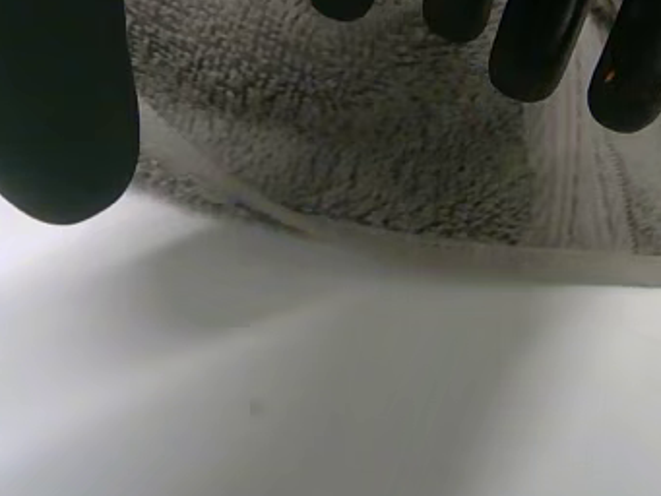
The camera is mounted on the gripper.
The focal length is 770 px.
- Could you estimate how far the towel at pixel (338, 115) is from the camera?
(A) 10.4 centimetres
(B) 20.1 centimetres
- B
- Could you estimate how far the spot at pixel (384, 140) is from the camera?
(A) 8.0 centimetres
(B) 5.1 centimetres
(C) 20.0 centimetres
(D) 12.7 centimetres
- C
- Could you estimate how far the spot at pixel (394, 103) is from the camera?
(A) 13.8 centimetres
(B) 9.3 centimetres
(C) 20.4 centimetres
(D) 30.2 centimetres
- C
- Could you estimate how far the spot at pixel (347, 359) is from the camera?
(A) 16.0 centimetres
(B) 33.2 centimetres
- A
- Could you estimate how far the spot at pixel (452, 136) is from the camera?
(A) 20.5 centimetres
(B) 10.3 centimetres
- A
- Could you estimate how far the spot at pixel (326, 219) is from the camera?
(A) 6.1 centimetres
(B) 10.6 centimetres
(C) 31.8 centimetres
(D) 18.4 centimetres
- D
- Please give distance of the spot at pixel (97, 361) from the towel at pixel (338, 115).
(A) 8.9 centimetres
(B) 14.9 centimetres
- A
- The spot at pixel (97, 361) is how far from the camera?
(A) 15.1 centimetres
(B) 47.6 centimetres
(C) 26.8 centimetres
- A
